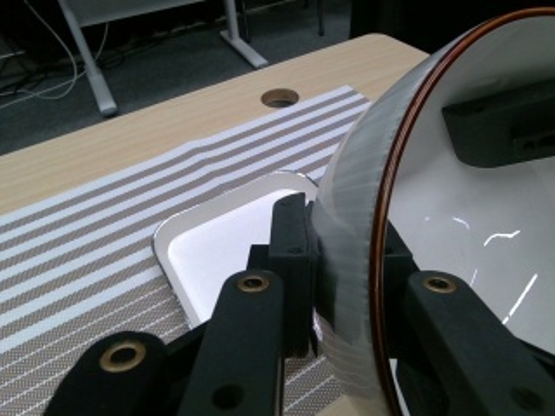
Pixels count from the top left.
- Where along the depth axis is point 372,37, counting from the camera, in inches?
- Maybe 24.0 in.
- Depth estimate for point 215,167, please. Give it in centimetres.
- The depth is 40.0 cm.
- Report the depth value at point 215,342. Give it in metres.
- I'd estimate 0.058 m.
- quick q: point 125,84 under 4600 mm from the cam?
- Yes.
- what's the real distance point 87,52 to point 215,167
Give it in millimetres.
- Close to 1747 mm.
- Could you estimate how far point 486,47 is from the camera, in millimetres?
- Around 85 mm.
